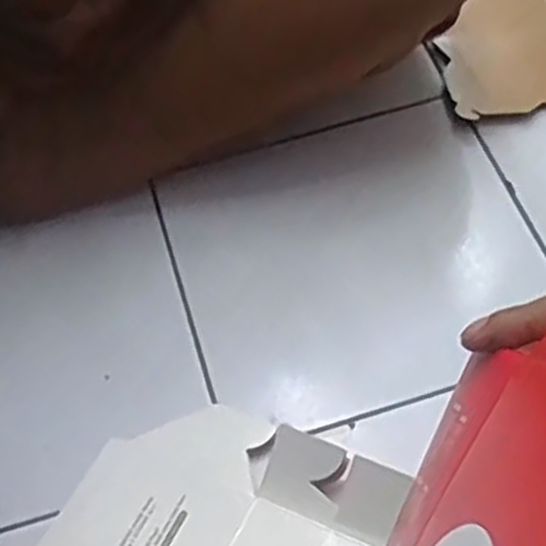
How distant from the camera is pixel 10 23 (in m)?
0.621

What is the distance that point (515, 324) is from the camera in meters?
0.276

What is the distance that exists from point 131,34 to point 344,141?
22.6cm

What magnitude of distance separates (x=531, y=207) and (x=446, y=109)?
12.3cm

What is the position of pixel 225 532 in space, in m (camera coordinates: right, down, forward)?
(-0.033, 0.181, 0.585)

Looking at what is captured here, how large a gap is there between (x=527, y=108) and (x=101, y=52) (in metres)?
0.392

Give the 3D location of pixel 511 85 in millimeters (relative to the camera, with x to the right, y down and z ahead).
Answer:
(226, -175, 814)

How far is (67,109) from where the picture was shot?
684 mm

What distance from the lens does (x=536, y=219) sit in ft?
2.394

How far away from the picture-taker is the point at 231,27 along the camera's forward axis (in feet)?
2.249

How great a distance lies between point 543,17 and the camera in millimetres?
833

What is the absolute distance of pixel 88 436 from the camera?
25.99 inches

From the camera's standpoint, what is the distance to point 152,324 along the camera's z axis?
0.712 meters

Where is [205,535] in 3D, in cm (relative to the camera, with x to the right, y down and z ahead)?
(-4.7, 18.3, 58.5)

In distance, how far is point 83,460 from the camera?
0.645 m
